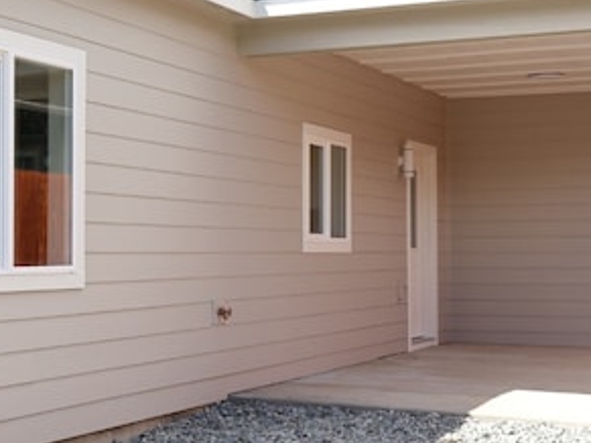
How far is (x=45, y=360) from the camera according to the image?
5621 mm

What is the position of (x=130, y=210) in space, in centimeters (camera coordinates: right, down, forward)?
(-97, -7, 632)

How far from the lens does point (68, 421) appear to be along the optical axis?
18.9 ft

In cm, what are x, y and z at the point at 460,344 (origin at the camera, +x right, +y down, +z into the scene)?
(174, 129, 1116)

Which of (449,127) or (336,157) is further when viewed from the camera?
(449,127)

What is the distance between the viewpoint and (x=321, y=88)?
872 cm

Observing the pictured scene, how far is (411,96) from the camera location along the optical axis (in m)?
10.5

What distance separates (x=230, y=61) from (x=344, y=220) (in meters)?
2.21

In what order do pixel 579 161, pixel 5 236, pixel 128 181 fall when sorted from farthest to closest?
pixel 579 161 > pixel 128 181 > pixel 5 236

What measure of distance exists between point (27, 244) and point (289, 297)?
9.84ft

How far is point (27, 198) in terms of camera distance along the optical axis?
5.51 meters

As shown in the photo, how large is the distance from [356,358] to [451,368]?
84cm

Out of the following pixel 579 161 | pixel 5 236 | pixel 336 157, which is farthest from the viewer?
pixel 579 161

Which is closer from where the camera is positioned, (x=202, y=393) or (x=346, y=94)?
(x=202, y=393)

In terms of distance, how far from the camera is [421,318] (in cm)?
1113

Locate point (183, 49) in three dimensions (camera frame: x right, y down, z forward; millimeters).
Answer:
(-718, -1106, 6898)

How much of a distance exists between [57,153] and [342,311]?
12.6ft

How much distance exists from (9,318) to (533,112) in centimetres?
712

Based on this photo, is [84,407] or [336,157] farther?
[336,157]

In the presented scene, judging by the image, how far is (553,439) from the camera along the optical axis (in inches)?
240

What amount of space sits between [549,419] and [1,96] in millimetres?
3738

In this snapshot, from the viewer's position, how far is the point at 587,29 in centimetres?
669

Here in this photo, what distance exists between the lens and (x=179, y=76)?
6844 mm
